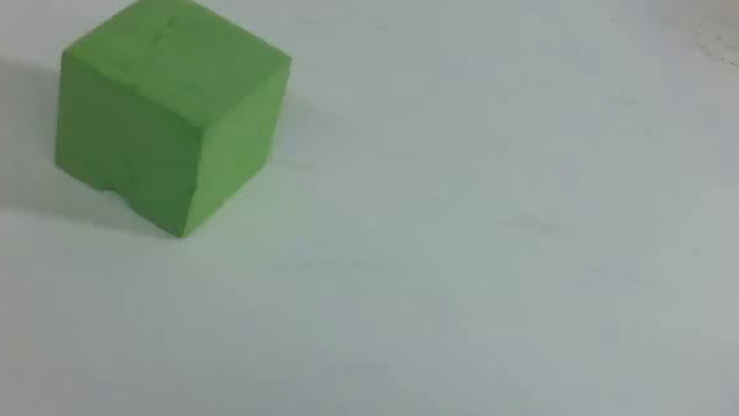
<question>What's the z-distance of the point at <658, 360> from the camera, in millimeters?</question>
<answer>271 mm</answer>
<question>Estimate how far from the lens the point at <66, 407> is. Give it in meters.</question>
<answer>0.222 m</answer>
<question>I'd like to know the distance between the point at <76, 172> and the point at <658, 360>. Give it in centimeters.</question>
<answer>14.2 cm</answer>
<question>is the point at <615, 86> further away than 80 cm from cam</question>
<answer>no</answer>
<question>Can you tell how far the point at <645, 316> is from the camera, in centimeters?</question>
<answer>28.0 cm</answer>
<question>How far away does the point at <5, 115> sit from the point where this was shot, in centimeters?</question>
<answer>27.1 cm</answer>
